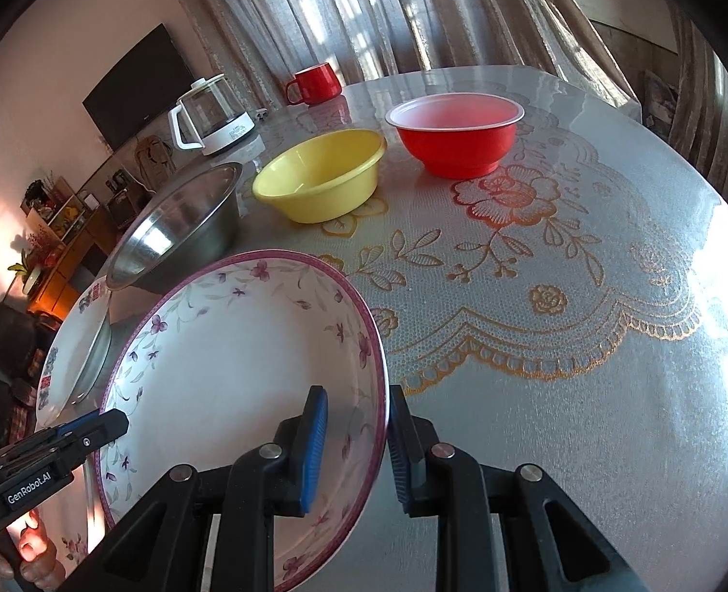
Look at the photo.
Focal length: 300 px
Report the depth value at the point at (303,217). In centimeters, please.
I'd say 21.8 centimeters.

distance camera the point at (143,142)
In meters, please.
Around 1.541 meters.

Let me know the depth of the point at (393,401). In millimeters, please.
Roughly 99 millimeters from the viewpoint.

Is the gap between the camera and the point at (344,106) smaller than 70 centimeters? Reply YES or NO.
YES

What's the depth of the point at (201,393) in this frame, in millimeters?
Maybe 150 millimeters.

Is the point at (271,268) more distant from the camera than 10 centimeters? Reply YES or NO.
YES

